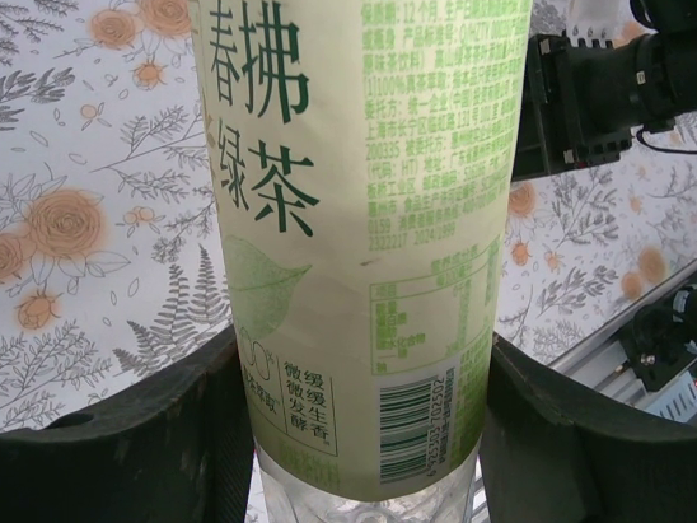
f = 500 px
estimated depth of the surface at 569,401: 8 cm
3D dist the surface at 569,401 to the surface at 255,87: 7 cm
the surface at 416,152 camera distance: 7 cm
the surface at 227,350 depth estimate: 12 cm
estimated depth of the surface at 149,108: 35 cm
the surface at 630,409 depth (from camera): 8 cm
